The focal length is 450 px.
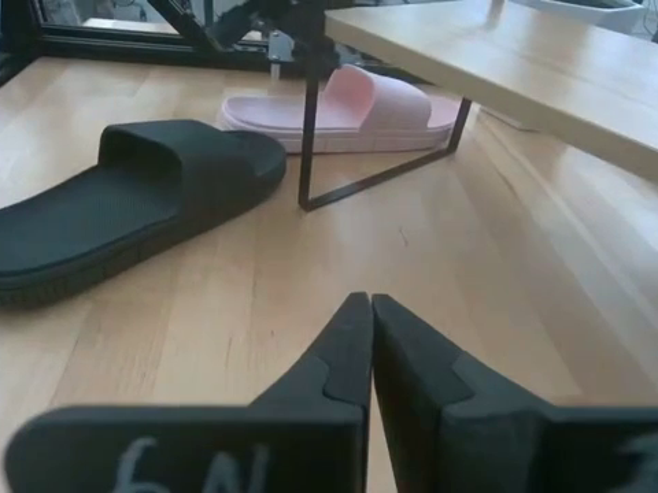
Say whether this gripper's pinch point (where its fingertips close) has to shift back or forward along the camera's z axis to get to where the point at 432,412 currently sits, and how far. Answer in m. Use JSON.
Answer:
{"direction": "back", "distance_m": 0.048}

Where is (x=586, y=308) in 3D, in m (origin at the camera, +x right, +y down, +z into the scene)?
(0.178, 0.043, 0.305)

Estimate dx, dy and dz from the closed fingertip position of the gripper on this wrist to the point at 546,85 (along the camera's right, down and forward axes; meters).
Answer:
(0.089, -0.093, 0.094)

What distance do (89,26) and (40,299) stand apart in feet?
1.620

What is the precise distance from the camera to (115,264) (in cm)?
27.4

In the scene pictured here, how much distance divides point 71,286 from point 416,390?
24.9cm

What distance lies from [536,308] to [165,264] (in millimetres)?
251

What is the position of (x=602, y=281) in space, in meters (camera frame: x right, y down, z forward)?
(0.205, 0.026, 0.330)

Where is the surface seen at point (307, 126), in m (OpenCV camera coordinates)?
(-0.014, -0.082, 0.304)

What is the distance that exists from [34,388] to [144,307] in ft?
0.222

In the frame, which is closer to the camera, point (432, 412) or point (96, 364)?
point (432, 412)

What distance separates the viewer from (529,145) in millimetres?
498

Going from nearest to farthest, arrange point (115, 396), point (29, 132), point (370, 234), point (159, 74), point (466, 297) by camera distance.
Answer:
1. point (115, 396)
2. point (466, 297)
3. point (370, 234)
4. point (29, 132)
5. point (159, 74)

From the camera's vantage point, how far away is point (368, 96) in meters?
0.421

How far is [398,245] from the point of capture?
33.8 cm

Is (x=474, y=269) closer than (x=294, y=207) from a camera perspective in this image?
Yes

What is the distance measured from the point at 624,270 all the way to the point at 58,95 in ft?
1.863

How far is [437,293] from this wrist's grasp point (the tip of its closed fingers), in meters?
0.202

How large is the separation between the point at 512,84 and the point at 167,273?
226 millimetres

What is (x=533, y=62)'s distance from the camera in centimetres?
22.9

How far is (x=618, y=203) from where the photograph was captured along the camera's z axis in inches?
16.65

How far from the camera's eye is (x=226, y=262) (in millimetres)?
303

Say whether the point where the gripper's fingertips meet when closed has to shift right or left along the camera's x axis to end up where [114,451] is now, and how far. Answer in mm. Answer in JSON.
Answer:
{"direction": "left", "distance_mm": 28}

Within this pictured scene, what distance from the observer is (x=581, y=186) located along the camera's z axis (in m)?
0.439

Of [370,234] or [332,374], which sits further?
[370,234]

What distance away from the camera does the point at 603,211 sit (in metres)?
0.407

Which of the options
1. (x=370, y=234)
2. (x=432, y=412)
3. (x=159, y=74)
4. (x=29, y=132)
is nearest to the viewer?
(x=432, y=412)
